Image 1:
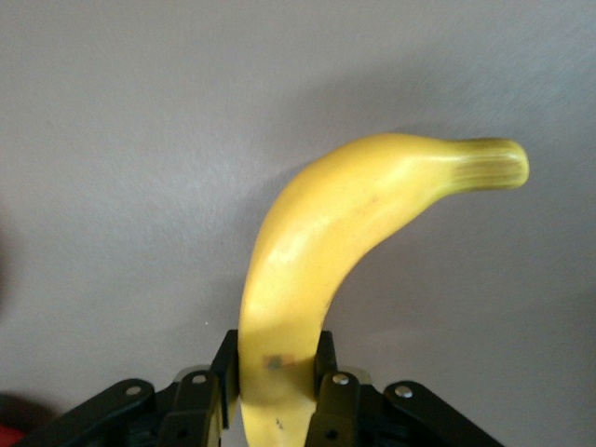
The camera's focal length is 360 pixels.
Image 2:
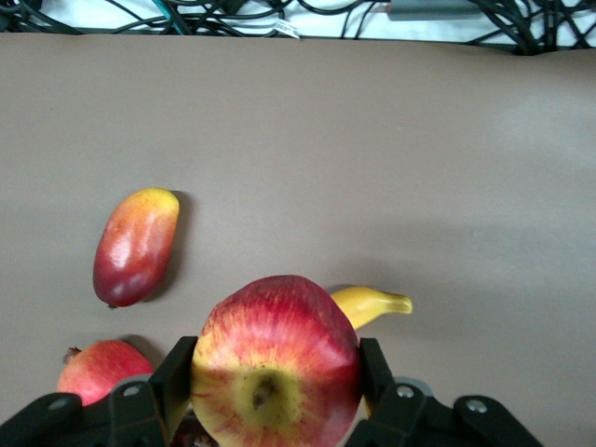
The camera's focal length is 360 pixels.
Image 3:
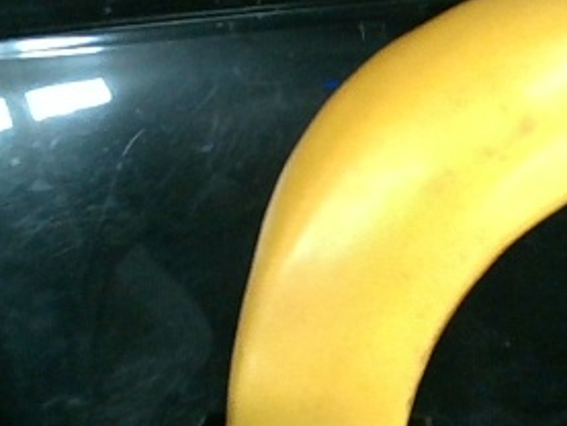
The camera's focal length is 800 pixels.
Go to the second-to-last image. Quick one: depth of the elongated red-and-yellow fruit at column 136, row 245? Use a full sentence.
The camera is separated from the elongated red-and-yellow fruit at column 136, row 245 by 326 mm.
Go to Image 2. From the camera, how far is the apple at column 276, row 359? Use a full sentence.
The apple at column 276, row 359 has a depth from the camera of 126 mm.
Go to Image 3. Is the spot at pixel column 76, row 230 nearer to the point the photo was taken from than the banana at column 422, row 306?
No
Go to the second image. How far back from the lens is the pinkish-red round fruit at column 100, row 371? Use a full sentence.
Seen from the camera, the pinkish-red round fruit at column 100, row 371 lies at a depth of 316 mm.
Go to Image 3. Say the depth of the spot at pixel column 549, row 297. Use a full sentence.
The depth of the spot at pixel column 549, row 297 is 250 mm.
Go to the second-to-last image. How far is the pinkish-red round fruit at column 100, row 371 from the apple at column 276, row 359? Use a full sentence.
The distance separating the pinkish-red round fruit at column 100, row 371 and the apple at column 276, row 359 is roughly 267 mm.
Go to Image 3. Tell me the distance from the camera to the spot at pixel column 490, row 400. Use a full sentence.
The z-distance from the camera to the spot at pixel column 490, row 400 is 258 mm.
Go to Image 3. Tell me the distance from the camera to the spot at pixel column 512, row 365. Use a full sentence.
The spot at pixel column 512, row 365 is at a depth of 255 mm.
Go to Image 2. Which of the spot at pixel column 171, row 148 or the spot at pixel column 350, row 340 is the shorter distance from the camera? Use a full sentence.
Comparing the spot at pixel column 171, row 148 and the spot at pixel column 350, row 340, the smaller distance from the camera belongs to the spot at pixel column 350, row 340.
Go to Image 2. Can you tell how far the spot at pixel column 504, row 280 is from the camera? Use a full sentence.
Relative to the camera, the spot at pixel column 504, row 280 sits at a depth of 355 mm.
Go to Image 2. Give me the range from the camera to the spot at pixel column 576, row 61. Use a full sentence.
Along the camera's viewing axis, the spot at pixel column 576, row 61 is 356 mm out.
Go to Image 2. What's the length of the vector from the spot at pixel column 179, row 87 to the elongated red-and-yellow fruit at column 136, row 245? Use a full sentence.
The direct distance between the spot at pixel column 179, row 87 and the elongated red-and-yellow fruit at column 136, row 245 works out to 175 mm.
